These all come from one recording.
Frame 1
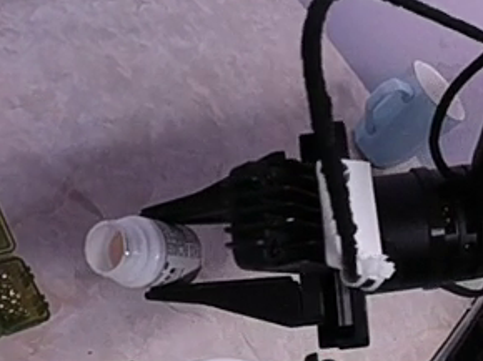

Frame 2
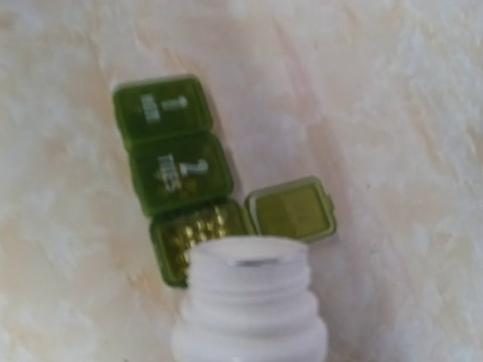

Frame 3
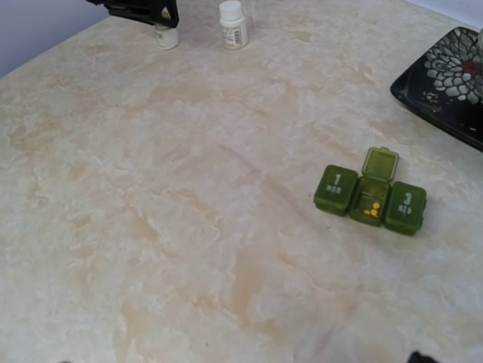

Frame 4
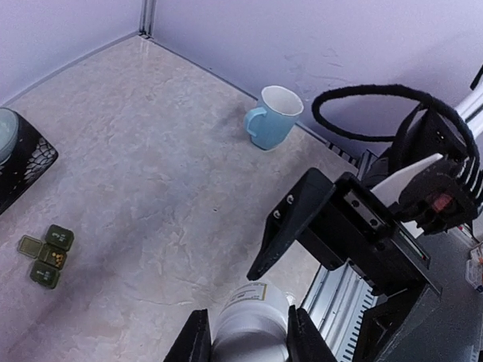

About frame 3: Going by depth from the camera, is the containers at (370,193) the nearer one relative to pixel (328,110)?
Yes

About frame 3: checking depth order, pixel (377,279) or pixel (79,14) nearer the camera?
Pixel (377,279)

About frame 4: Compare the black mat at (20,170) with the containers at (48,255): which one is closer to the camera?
The containers

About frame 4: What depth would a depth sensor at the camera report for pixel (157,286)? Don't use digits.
Three hundred sixty-five millimetres

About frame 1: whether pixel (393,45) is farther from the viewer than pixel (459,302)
Yes

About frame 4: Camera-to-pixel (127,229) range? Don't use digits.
Three hundred ninety-nine millimetres

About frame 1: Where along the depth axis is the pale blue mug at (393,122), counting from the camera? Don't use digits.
Six hundred nine millimetres

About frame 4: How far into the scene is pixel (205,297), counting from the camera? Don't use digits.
Three hundred seventy-five millimetres

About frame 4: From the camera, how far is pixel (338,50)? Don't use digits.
Five hundred forty-nine millimetres

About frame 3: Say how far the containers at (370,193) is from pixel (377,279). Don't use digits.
Seventy-six millimetres

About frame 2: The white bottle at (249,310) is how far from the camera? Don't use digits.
Sixty-eight millimetres

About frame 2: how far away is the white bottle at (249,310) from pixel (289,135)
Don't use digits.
One hundred fifty-seven millimetres

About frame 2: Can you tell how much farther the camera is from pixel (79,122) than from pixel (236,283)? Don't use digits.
One hundred eleven millimetres

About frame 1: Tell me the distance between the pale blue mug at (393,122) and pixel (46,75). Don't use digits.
Three hundred sixty-two millimetres

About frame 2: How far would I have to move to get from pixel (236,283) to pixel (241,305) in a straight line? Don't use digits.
Four millimetres

